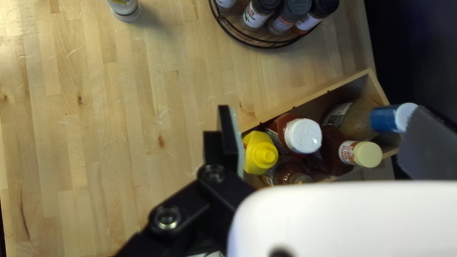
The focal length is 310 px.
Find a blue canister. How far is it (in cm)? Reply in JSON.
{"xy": [390, 116], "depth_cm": 40.1}
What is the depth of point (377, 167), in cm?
63.4
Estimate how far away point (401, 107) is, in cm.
40.2
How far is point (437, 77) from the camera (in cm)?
68.8
